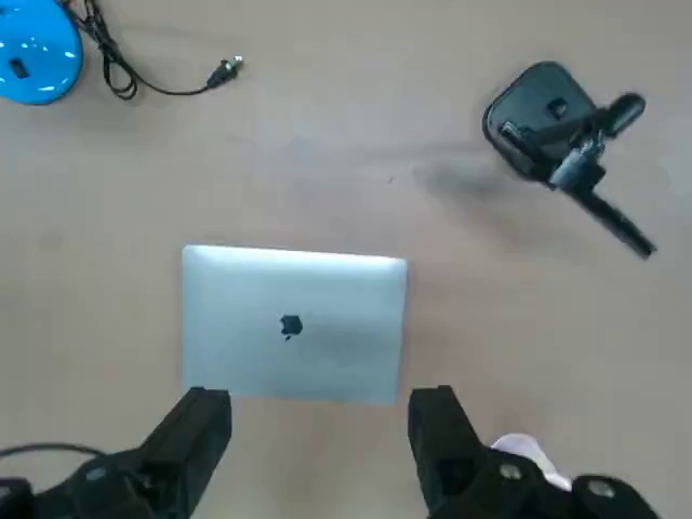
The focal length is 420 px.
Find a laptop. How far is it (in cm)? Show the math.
Location: (282, 323)
Endpoints: (183, 318), (401, 331)
Apparent span = sqrt((401 - 183)^2 + (331 - 318)^2) = 218 px
Real span ≈ 30.3 cm
Depth = focal length * real span / apparent span = 420 * 30.3 / 218 = 58.4 cm
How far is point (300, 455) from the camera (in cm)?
61.5
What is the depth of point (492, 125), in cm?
53.1
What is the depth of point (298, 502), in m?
0.63
